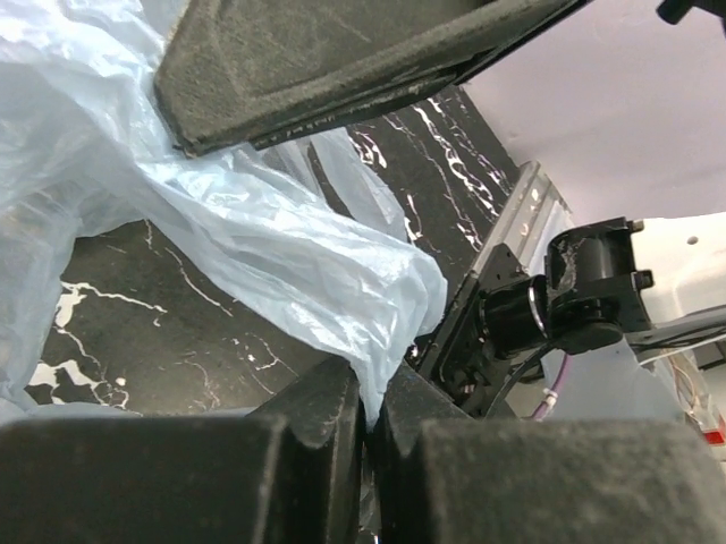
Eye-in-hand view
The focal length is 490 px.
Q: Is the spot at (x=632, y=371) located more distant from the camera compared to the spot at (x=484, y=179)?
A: yes
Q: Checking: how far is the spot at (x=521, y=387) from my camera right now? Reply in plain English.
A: It's roughly 46.6 cm from the lens.
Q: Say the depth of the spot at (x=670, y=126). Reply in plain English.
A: 54.9 cm, roughly.
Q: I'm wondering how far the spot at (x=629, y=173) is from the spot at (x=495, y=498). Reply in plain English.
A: 67.1 cm
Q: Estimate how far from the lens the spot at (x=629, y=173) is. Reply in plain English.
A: The camera is 60.1 cm from the spot at (x=629, y=173).
